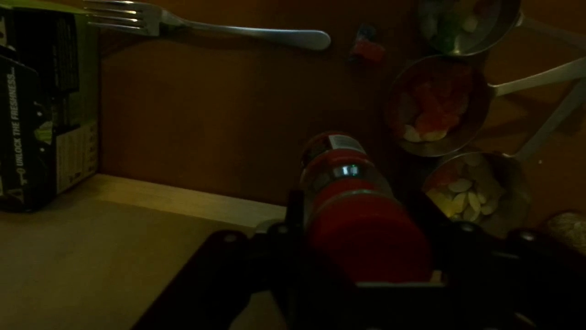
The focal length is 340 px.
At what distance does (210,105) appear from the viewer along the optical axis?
0.28 m

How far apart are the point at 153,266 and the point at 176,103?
13.6 cm

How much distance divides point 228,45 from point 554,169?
0.28 meters

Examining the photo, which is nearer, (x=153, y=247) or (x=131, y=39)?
(x=153, y=247)

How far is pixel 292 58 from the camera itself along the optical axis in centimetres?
26.1

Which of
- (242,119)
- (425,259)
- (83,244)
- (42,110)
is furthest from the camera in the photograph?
(242,119)

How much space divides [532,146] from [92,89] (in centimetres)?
33.2

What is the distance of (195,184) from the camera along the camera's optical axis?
12.11 inches

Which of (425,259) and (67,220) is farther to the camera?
(67,220)

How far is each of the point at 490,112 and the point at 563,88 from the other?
51 millimetres

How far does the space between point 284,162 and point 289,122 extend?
0.118ft

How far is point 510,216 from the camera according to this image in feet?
0.89

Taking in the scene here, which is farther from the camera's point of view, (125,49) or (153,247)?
(125,49)

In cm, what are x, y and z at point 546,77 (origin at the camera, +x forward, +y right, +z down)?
(21.8, 16.3, -5.8)

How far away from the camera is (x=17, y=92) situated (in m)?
0.19

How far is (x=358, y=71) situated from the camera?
260mm

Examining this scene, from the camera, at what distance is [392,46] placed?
0.25m

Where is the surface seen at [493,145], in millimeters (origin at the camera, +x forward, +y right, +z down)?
(270, 160, -17)

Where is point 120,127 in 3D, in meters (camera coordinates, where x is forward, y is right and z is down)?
(0.295, -0.153, -0.035)

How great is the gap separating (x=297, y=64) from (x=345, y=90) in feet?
0.14

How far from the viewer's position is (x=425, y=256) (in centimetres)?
12.6

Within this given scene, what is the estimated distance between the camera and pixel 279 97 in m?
0.27

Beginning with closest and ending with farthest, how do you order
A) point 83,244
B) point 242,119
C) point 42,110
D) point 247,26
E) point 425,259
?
point 425,259 < point 42,110 < point 83,244 < point 247,26 < point 242,119
